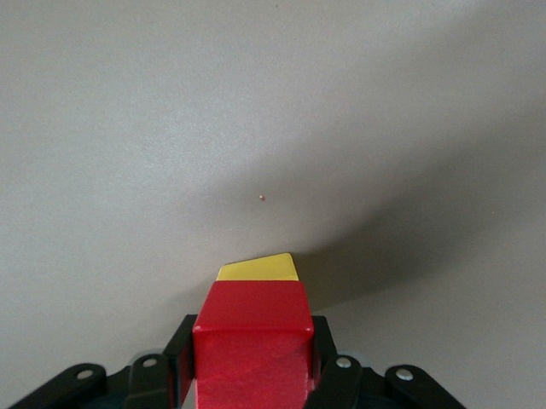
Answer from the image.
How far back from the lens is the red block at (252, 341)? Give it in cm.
13.3 cm

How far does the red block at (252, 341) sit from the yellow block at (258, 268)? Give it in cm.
7.9 cm

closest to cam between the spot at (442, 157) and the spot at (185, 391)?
the spot at (185, 391)

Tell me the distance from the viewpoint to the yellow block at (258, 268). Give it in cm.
21.1 cm

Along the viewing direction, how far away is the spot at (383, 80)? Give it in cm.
21.7 cm

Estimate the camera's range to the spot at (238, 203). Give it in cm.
22.4 cm

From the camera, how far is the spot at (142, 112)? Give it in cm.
21.2 cm

